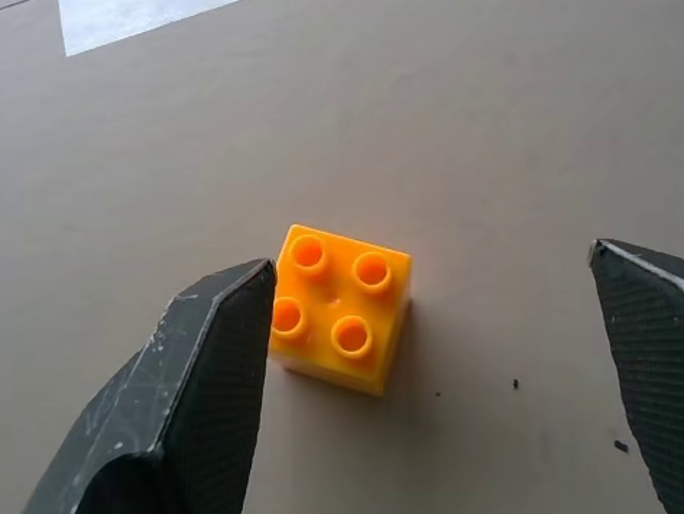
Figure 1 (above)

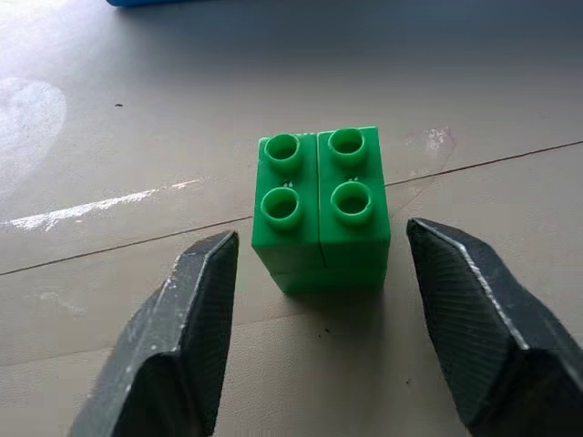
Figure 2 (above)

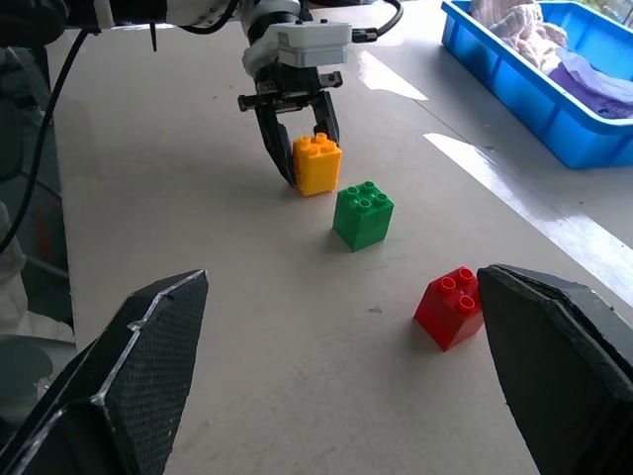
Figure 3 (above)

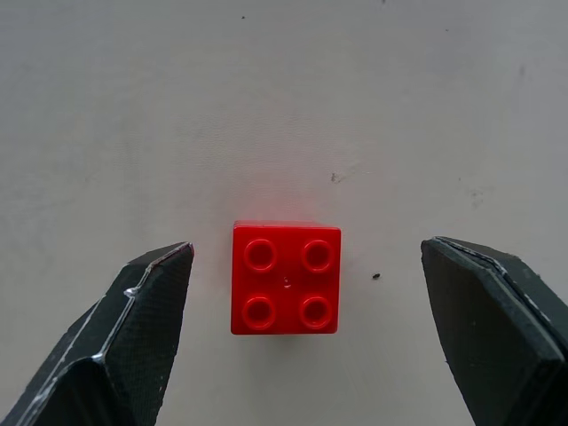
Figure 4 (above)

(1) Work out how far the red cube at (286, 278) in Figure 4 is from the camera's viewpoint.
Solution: Somewhere near 10.3 cm.
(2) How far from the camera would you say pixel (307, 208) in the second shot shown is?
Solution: It's 9.0 cm away.
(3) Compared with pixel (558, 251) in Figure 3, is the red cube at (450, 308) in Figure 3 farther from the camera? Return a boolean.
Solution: False
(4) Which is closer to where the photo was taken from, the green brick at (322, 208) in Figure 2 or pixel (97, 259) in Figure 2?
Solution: The green brick at (322, 208) in Figure 2 is closest.
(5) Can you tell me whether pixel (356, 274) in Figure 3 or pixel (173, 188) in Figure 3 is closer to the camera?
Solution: Pixel (356, 274) in Figure 3, by the look of it.
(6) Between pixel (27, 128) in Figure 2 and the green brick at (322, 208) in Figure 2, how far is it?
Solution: I'd say 17.4 cm.
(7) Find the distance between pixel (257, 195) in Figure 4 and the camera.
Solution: Roughly 12.6 cm.
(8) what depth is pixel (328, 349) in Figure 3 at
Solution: Somewhere near 23.0 cm.
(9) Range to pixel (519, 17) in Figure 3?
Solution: Somewhere near 47.3 cm.
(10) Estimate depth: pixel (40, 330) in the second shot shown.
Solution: 12.2 cm or so.
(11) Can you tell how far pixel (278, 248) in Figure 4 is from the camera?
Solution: Close to 10.3 cm.
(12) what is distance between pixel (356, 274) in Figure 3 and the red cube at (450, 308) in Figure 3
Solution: About 7.1 cm, straight-line.
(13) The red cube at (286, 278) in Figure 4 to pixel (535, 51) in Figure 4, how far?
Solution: That's roughly 13.5 cm.
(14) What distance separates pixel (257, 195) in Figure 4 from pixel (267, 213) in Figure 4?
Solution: About 0.7 cm, straight-line.
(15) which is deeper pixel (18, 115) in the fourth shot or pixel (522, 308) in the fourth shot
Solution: Pixel (18, 115) in the fourth shot.
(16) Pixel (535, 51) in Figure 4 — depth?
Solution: Close to 13.9 cm.
